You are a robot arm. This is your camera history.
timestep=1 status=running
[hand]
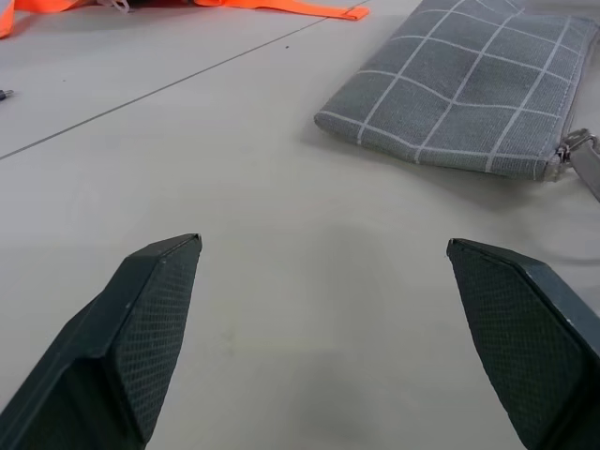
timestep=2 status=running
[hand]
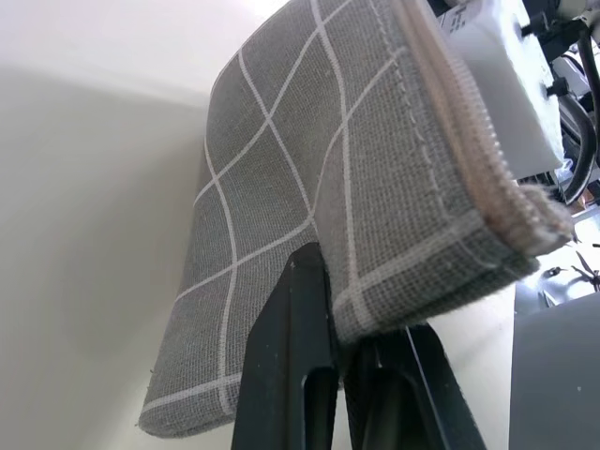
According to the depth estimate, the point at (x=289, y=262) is 7.5 cm from the camera.
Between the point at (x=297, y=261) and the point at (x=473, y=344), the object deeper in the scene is the point at (x=473, y=344).
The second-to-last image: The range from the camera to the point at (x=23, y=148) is 22.4 cm.
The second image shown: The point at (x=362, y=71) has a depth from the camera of 8.2 cm.
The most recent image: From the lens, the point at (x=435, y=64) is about 6.7 cm away.
